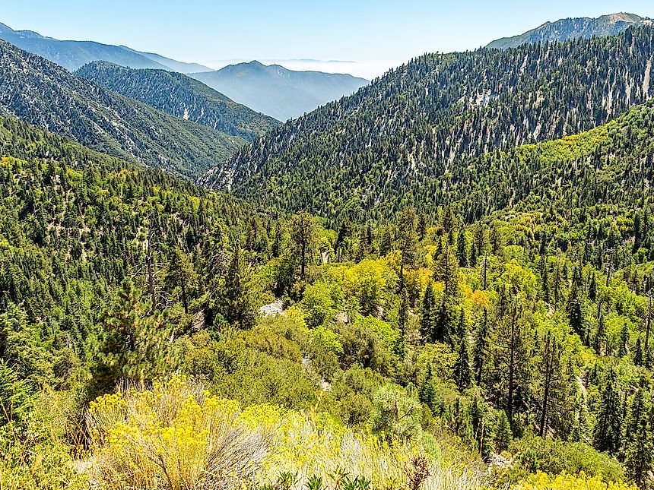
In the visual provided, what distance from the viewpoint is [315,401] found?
30.1 m

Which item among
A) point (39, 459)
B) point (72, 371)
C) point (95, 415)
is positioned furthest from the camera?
point (72, 371)

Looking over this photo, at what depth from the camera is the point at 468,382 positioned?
2274 inches

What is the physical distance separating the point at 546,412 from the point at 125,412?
160 ft

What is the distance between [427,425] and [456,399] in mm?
12668

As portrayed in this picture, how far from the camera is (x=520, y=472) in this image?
29564 millimetres

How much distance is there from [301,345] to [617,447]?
41.1 m

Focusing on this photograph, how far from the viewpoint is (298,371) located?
35.5 metres

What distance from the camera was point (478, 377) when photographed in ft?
190

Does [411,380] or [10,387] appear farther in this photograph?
[411,380]

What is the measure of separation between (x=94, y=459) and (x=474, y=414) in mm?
40630

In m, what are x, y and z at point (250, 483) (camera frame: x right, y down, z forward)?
(-1.46, 4.80, 9.56)

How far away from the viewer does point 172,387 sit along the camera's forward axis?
50.8ft

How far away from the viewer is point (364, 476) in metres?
9.81

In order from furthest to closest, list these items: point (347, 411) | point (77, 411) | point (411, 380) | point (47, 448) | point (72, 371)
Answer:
point (72, 371)
point (411, 380)
point (347, 411)
point (77, 411)
point (47, 448)

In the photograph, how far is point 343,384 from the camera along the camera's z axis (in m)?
36.0

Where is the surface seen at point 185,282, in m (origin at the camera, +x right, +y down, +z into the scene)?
(-18.83, 5.16, 64.76)

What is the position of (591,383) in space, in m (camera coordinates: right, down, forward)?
(41.41, 21.87, 67.41)

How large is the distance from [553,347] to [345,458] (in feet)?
172

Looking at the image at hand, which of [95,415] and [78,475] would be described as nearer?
[78,475]

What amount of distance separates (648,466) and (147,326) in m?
54.5

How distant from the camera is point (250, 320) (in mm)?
51178

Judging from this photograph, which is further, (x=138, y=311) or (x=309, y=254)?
(x=309, y=254)
